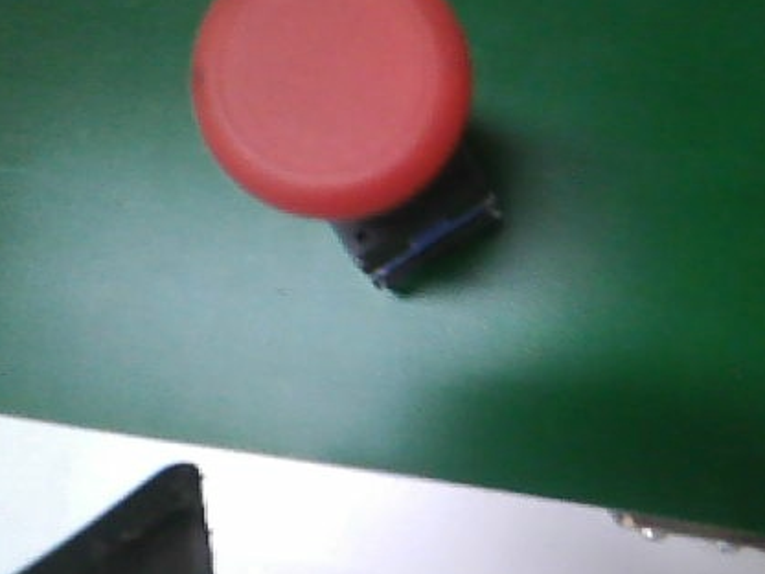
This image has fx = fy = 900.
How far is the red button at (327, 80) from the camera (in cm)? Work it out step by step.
Actual size ≈ 3.6 cm
Opposite edges: (194, 80), (469, 80)
Apparent size = 469 − 194 = 275 px
Depth = focal length × actual size / apparent size = 900 × 3.6 / 275 = 11.8 cm
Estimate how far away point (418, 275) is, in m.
0.195
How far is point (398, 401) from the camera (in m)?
0.192
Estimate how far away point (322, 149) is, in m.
0.115
